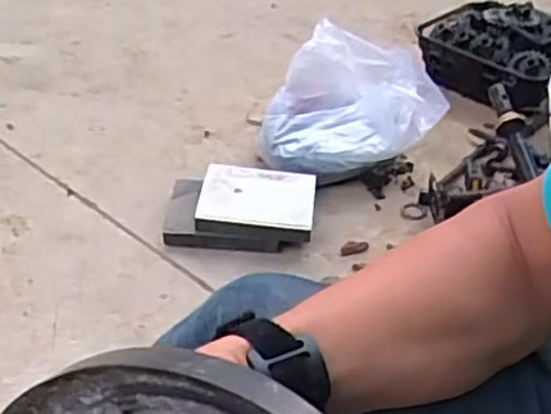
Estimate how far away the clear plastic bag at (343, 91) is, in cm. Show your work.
Endpoints: (288, 65), (442, 119)
Real size ~ 29.9 cm
Size in the image = sqrt((442 - 288)**2 + (119 - 65)**2) = 163 px
Focal length ~ 720 px
Depth = focal length * real size / size in the image = 720 * 29.9 / 163 = 132.1 cm
